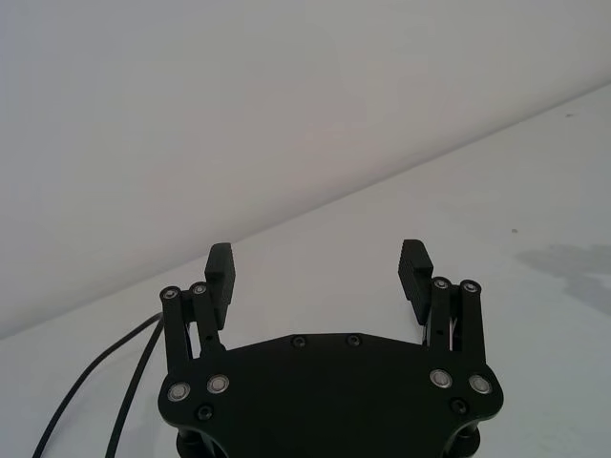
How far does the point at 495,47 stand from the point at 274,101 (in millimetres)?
313

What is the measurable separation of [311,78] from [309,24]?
5.6cm

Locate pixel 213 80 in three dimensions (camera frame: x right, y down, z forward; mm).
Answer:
(-100, -152, 398)

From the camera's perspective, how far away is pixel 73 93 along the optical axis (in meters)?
0.356

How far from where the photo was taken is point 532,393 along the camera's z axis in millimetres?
249

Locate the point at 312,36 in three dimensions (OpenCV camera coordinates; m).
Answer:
(0.006, -0.206, 0.414)

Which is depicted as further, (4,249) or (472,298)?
(4,249)

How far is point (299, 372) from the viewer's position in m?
0.109

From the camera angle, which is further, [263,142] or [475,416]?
[263,142]

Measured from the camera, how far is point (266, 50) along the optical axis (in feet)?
1.329

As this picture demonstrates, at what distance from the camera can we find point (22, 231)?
1.262ft

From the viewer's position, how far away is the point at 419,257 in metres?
0.166

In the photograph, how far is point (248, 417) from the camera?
0.321 feet

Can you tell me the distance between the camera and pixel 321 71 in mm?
435

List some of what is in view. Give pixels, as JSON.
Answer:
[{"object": "cable", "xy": [132, 388]}]

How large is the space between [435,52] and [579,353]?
1.243ft

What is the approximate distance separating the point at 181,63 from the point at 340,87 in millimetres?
181

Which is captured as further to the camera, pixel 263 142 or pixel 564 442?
pixel 263 142
